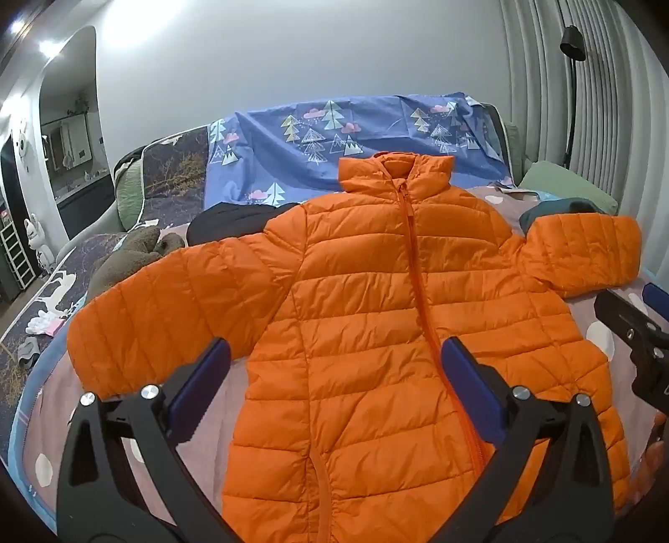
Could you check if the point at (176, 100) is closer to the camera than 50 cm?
nope
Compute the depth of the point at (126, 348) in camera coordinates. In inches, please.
about 9.7 in
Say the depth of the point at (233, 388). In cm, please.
about 25.7 cm
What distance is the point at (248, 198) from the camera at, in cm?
about 102.8 cm
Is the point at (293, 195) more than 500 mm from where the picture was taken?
yep
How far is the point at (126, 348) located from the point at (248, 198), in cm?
about 88.2 cm
